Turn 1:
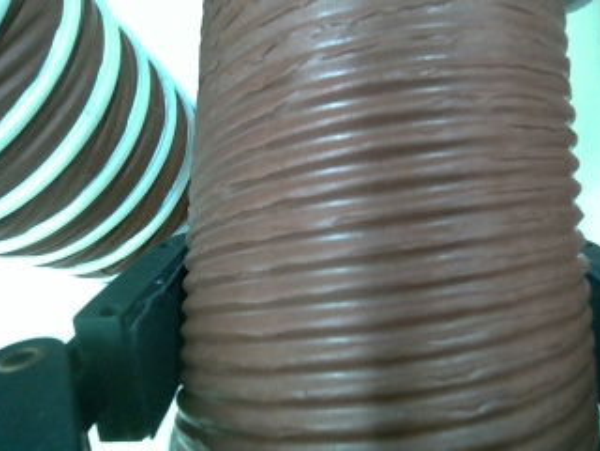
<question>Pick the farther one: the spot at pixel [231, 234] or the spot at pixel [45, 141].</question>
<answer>spot at pixel [45, 141]</answer>
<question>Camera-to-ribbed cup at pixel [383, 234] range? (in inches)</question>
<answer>2.1</answer>
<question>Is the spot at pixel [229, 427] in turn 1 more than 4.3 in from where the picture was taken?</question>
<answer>No.</answer>
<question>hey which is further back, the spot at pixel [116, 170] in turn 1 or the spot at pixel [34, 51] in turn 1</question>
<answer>spot at pixel [116, 170] in turn 1</answer>
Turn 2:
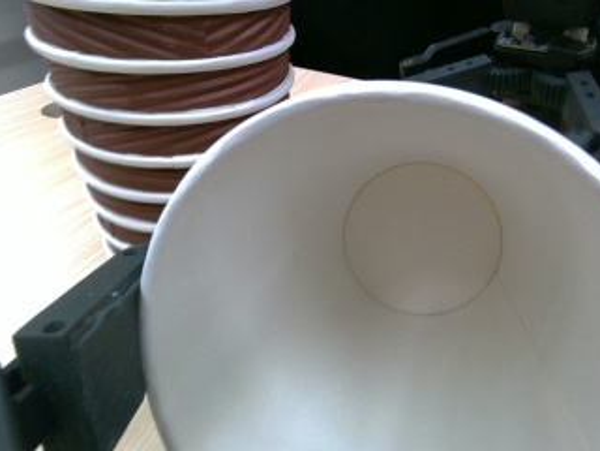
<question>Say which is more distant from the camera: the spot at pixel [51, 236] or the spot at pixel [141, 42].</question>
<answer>spot at pixel [51, 236]</answer>
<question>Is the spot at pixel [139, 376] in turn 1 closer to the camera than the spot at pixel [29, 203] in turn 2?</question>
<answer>Yes.</answer>
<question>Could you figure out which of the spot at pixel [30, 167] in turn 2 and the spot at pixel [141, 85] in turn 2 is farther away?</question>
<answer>spot at pixel [30, 167] in turn 2</answer>
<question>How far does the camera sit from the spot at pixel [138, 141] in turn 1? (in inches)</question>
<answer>4.8</answer>
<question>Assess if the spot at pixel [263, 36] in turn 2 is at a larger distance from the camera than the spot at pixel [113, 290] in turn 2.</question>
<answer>Yes.</answer>
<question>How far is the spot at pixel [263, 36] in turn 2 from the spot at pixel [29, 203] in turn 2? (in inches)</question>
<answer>10.2</answer>
